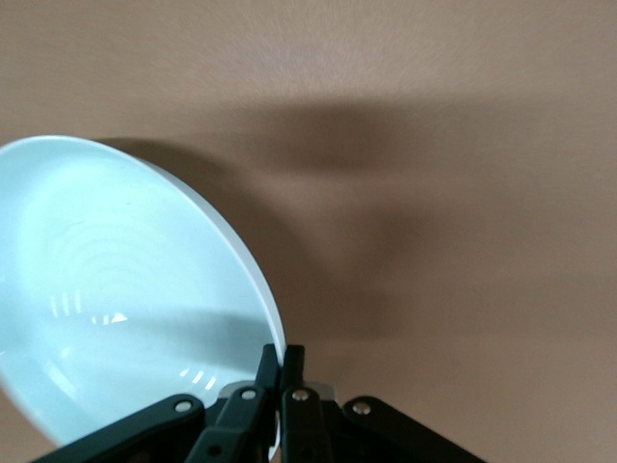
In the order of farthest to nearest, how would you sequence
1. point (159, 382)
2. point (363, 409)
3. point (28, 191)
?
1. point (159, 382)
2. point (28, 191)
3. point (363, 409)

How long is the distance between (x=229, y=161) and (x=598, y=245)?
7.24 inches

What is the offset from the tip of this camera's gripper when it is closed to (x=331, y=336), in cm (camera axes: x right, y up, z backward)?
(2.2, 0.2, -4.4)

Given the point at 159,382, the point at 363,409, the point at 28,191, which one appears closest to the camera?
the point at 363,409

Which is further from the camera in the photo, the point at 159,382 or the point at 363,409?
the point at 159,382

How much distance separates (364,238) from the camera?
0.187 m

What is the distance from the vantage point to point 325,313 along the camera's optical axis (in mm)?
203

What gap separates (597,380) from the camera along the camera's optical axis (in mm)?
207

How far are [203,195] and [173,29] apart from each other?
0.074 meters

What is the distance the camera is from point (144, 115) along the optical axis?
0.569 feet

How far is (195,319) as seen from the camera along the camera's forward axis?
17.7cm

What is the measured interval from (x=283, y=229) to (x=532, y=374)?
0.162 m

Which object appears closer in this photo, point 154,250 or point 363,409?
point 363,409

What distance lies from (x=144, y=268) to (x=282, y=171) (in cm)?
8.0

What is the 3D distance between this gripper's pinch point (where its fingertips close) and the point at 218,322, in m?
0.038

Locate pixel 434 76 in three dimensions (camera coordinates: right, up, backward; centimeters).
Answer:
(5.3, 6.8, -16.0)

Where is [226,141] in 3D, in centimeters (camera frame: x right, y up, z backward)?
(-4.0, 4.3, -17.5)

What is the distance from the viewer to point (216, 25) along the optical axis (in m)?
0.159

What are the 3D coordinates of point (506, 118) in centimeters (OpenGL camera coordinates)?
(8.7, 5.1, -16.4)

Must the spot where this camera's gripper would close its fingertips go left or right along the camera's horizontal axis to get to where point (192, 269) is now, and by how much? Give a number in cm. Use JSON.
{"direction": "left", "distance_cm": 4.3}

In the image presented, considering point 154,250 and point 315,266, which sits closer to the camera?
point 154,250

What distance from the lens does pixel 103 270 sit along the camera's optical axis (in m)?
0.179

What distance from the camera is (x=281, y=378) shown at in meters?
0.130

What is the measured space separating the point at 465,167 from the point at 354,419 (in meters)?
0.122

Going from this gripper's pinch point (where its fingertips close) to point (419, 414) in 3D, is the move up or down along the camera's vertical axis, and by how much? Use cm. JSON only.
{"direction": "down", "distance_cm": 4.9}

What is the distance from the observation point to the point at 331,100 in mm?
166

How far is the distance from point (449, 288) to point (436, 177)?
6.0 centimetres
